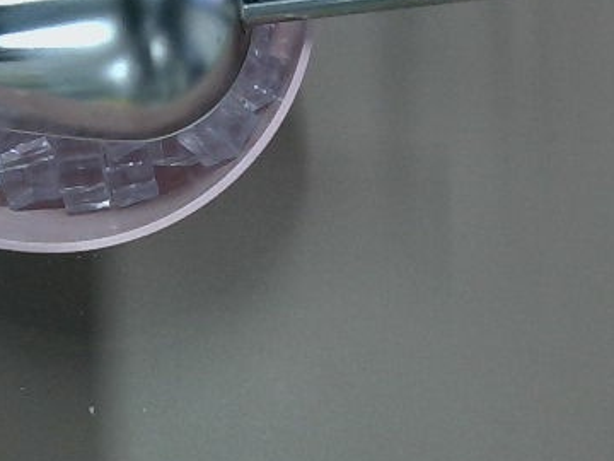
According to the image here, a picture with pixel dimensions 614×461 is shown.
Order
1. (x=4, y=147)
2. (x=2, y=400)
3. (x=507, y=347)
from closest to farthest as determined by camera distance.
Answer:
(x=4, y=147) → (x=2, y=400) → (x=507, y=347)

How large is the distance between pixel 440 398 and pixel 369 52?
17.6cm

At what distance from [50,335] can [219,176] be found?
5.47 inches

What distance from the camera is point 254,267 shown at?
390 mm

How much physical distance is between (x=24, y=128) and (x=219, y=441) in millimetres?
178

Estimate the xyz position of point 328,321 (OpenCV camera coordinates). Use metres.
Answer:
(0.010, 0.045, 0.393)

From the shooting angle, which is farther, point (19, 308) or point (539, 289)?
point (539, 289)

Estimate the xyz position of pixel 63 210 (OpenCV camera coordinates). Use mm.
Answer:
(-106, -8, 338)

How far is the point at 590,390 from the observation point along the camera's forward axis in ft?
1.334

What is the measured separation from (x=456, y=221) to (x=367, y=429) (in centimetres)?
11.2

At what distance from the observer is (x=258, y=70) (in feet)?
1.054

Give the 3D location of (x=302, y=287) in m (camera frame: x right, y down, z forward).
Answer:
(-0.002, 0.028, 0.392)

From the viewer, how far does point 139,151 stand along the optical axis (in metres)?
0.331

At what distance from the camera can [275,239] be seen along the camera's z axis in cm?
39.0

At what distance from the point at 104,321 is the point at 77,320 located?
0.013 metres

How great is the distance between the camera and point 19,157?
0.325 meters

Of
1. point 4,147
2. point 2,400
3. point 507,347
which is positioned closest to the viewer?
point 4,147

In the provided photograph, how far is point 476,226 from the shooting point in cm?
40.0

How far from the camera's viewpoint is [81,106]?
0.291 metres

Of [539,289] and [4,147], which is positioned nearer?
[4,147]

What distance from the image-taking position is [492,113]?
401 millimetres

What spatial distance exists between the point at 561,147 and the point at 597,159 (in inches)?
0.76
